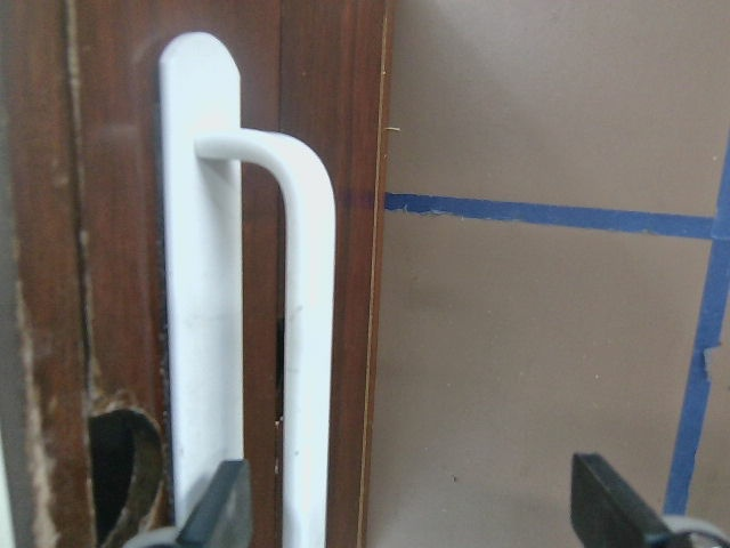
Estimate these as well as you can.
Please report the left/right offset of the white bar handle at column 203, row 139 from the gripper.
5 cm to the left
